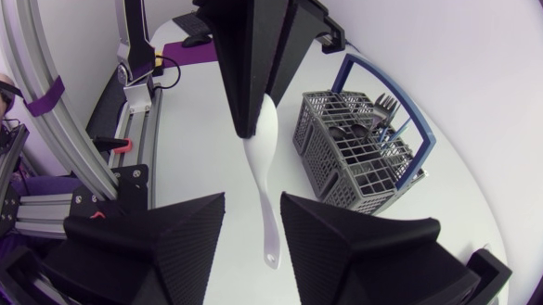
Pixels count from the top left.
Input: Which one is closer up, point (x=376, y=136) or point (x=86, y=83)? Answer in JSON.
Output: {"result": "point (x=376, y=136)"}
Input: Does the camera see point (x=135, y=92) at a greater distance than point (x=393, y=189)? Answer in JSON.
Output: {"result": true}
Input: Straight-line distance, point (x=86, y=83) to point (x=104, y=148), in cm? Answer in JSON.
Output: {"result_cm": 179.5}
